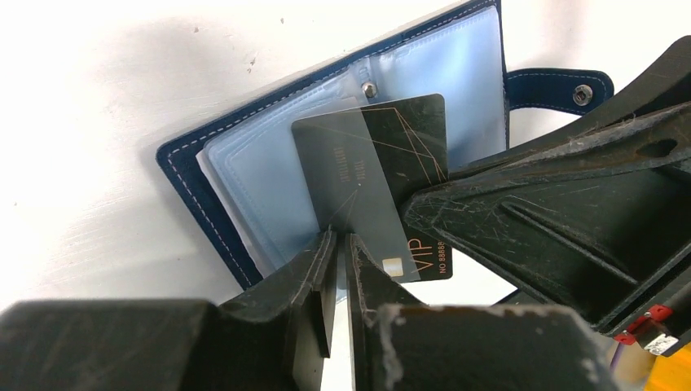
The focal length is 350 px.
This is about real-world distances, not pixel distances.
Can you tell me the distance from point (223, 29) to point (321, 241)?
7.7cm

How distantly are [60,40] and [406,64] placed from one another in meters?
0.113

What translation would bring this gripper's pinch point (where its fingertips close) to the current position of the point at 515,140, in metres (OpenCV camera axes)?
(0.103, -0.052, 0.060)

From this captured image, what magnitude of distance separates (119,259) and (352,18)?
4.66 inches

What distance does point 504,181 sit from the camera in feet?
0.402

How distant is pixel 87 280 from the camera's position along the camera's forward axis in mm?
115

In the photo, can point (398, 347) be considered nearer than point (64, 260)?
Yes

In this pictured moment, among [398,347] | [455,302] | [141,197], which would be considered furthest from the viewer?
[455,302]

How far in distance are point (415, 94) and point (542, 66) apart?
101 millimetres

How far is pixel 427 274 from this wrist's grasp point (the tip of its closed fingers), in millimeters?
43

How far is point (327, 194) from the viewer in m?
0.139

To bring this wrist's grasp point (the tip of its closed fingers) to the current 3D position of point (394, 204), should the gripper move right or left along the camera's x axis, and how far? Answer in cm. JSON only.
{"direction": "right", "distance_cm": 2.3}

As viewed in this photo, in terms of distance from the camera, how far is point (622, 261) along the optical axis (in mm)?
120

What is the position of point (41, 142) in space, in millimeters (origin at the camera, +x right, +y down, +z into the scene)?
(-85, -16, 97)

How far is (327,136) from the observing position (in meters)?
0.131

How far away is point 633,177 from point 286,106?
0.115 metres

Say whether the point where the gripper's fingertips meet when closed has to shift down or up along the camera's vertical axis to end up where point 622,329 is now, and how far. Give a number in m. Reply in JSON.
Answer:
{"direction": "down", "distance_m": 0.030}

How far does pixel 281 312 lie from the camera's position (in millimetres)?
66

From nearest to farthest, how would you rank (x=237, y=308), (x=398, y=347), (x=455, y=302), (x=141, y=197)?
(x=398, y=347) < (x=237, y=308) < (x=141, y=197) < (x=455, y=302)

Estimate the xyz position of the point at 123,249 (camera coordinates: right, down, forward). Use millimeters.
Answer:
(-76, 17, 117)

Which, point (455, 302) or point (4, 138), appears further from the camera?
point (455, 302)

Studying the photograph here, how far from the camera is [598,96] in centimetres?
15.6

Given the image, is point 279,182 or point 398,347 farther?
point 279,182

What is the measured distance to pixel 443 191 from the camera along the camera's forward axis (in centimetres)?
12.9

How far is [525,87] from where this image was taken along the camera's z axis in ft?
0.584

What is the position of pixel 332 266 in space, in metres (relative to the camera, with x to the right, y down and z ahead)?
(-0.007, 0.024, 0.128)

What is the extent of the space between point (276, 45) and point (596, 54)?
21.3cm
